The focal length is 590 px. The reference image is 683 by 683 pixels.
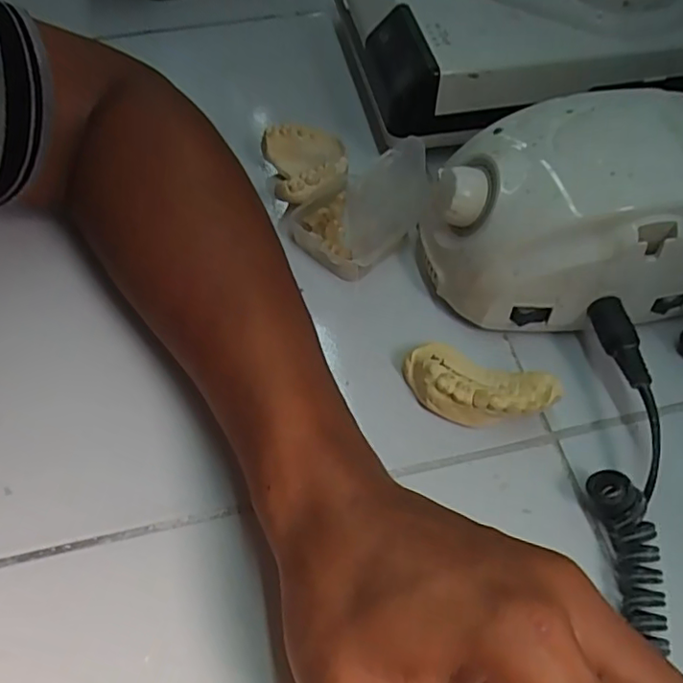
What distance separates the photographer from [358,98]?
40.2 cm

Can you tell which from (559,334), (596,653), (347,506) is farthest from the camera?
(559,334)

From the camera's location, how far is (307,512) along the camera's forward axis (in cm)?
20.2

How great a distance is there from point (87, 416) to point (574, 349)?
244 mm

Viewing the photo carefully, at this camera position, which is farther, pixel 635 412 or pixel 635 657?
pixel 635 412

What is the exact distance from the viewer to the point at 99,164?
283 mm

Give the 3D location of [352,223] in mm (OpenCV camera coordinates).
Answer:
(6, -68, 341)

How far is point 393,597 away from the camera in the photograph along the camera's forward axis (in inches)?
6.90

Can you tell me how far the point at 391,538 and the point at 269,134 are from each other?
25.5cm

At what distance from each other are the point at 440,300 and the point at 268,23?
298 millimetres

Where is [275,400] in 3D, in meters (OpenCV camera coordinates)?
(-0.025, 0.023, 0.227)

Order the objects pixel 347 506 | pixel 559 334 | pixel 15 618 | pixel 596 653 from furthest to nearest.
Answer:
pixel 559 334 → pixel 15 618 → pixel 347 506 → pixel 596 653

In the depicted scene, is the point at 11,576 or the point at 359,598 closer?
the point at 359,598

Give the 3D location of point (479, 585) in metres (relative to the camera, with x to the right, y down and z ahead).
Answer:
(0.040, 0.070, 0.171)

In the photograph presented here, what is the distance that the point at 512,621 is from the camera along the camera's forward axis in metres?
0.161

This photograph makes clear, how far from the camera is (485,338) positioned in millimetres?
312

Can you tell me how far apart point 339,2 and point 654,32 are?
0.203m

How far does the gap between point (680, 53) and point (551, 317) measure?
0.600 feet

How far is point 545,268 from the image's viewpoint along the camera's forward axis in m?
0.272

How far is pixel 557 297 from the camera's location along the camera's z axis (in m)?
0.283

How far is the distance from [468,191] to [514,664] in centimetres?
19.9

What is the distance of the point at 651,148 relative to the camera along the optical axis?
0.262 m

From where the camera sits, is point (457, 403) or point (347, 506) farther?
point (457, 403)
